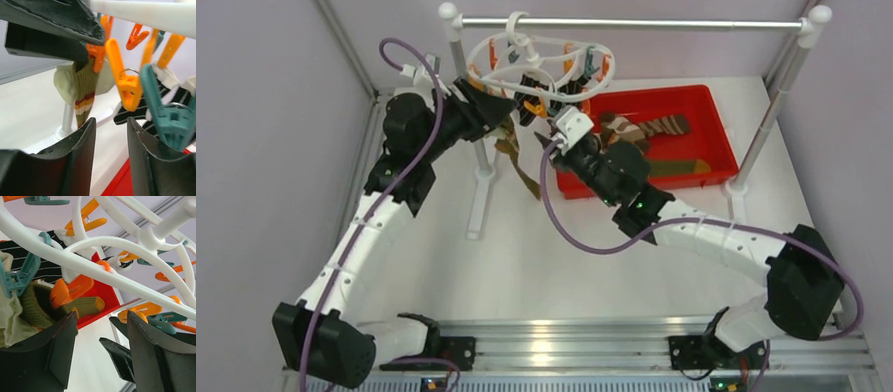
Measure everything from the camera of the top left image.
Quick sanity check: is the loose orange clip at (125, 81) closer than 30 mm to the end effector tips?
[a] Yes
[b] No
[b] No

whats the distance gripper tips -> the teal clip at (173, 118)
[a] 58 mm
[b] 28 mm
[a] 58 mm

